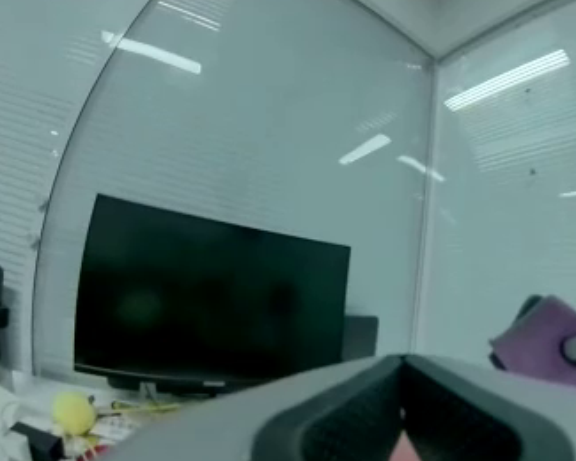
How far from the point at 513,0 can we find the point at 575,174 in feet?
3.465

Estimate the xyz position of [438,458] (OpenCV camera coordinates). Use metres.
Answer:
(0.046, 0.084, 0.068)

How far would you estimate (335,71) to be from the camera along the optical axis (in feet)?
3.306

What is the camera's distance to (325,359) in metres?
0.712

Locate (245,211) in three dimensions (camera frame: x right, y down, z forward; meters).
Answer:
(-0.134, -0.058, 0.876)

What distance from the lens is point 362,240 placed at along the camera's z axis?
3.296 ft

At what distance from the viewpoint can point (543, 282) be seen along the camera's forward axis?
0.580 meters

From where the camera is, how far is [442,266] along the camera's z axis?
38.79 inches

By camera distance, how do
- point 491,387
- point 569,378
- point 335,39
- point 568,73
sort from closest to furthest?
1. point 491,387
2. point 569,378
3. point 568,73
4. point 335,39

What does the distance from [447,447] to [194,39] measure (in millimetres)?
1124

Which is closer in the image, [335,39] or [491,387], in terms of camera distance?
[491,387]

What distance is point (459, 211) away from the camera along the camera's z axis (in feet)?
3.103

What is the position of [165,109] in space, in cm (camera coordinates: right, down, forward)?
(-39.1, -36.0, 81.2)

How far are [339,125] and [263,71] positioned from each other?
34.5cm

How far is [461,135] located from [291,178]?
31.56 inches

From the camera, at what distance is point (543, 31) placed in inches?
24.53

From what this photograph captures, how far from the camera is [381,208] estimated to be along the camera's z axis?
104.2cm

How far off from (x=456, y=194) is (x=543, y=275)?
512 millimetres

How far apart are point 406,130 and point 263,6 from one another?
2.685ft

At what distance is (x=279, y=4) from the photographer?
939 mm

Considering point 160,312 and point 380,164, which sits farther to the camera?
point 380,164

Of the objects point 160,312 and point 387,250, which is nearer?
point 160,312

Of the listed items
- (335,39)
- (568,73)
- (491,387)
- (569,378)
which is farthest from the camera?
(335,39)
